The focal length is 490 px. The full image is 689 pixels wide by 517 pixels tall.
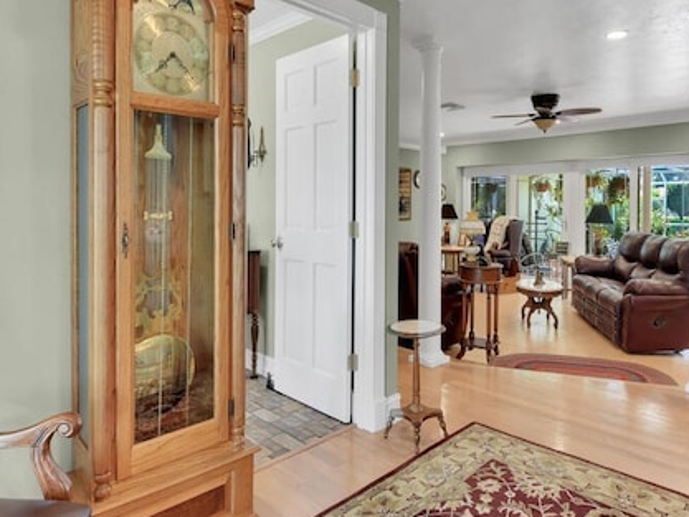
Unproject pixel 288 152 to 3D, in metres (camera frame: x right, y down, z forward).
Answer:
(-0.35, -0.70, 3.25)

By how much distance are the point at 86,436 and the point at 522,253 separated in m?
8.16

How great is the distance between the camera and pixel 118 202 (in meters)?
1.57

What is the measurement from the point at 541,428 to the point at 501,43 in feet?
9.55

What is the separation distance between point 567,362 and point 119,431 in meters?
3.84

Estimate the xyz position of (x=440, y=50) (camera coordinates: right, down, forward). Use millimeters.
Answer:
(794, -1715, 3832)

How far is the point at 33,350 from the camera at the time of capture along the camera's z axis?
1.78 metres

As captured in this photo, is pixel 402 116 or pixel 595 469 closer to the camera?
pixel 595 469

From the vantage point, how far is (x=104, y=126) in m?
1.52

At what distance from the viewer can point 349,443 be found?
2711 mm

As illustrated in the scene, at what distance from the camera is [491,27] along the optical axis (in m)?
3.41

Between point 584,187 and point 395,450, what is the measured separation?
6784 millimetres

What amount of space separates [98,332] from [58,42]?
98 cm

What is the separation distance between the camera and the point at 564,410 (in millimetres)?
3000

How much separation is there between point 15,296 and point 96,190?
19.2 inches

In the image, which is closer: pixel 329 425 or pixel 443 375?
pixel 329 425

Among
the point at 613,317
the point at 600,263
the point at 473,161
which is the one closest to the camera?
the point at 613,317

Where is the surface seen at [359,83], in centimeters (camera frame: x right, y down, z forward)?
(9, -99, 270)

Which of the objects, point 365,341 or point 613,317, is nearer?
point 365,341

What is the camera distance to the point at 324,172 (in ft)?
9.65

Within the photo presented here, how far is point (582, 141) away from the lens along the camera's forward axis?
7.49m

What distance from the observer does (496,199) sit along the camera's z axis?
9.43 meters

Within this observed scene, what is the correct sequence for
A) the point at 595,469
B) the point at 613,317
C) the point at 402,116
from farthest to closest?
the point at 402,116
the point at 613,317
the point at 595,469
